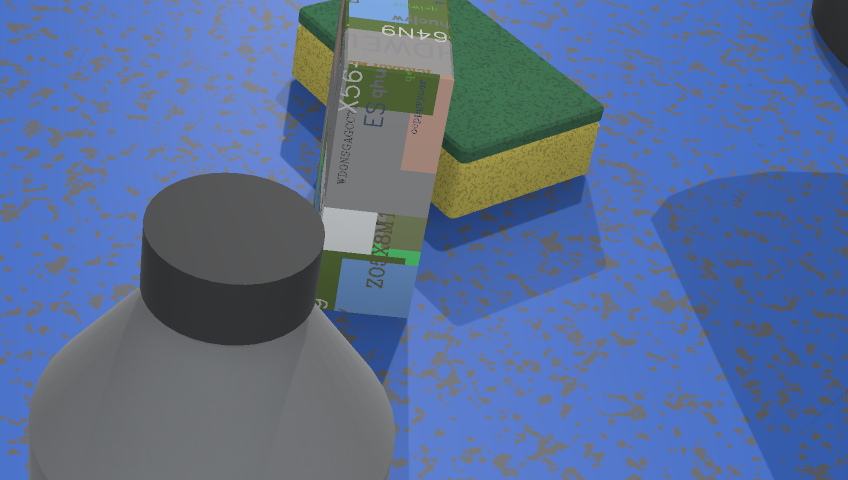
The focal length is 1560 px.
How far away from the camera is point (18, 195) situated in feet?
1.602

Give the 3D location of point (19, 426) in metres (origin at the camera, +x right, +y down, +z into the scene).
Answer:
(-0.107, 0.049, 0.412)

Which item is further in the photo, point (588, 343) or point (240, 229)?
point (588, 343)

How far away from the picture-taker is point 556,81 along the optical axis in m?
0.536

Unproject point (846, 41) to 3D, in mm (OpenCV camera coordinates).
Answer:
(170, -80, 628)

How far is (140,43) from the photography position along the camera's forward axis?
0.569m

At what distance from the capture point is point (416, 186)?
0.439 m

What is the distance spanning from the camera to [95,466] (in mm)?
262

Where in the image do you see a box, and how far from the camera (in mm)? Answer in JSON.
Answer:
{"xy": [381, 150], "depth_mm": 432}

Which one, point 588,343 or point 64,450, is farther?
point 588,343

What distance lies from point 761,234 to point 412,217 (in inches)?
5.80

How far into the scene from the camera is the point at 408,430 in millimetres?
433

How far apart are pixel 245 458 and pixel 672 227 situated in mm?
295

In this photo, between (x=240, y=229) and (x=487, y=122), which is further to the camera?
(x=487, y=122)

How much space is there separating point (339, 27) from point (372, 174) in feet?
0.183

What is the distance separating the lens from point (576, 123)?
1.712 ft

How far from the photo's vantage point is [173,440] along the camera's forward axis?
25.9 centimetres

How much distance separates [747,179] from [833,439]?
130 millimetres
